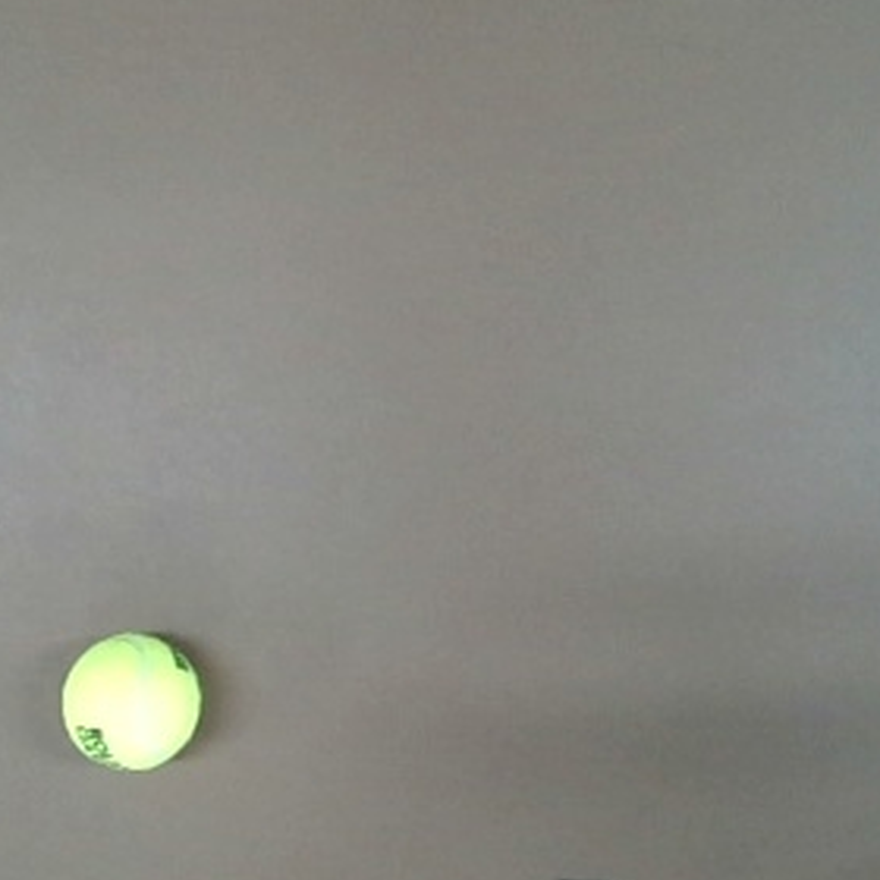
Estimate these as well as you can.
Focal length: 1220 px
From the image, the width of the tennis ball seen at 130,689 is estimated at 6.6 cm.
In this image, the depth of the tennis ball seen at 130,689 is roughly 58.6 cm.
